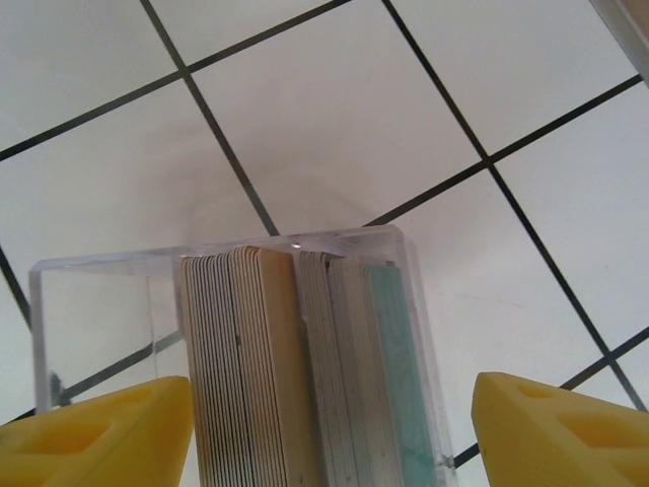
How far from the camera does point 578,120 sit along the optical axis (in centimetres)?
18.9

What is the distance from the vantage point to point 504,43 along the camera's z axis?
192mm

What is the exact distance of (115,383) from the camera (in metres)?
0.155

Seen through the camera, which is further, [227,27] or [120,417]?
[227,27]

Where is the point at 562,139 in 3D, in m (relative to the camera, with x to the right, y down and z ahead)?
(0.112, -0.051, 0.187)

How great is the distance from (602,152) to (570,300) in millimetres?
73

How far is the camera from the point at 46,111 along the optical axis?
0.553ft

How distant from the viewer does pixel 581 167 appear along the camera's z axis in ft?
0.608

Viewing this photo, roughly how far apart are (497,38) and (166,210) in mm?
174

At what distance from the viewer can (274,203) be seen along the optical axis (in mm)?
171

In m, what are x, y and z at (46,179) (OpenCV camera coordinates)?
(-0.115, -0.028, 0.164)

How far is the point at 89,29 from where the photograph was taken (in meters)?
0.175

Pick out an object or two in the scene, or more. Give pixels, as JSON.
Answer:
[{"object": "clear box", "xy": [406, 258]}, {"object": "credit cards", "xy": [294, 364]}]

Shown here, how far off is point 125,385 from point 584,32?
264mm

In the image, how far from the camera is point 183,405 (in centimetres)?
8.8

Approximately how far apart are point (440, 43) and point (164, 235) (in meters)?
0.154

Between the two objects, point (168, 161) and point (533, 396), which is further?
point (168, 161)
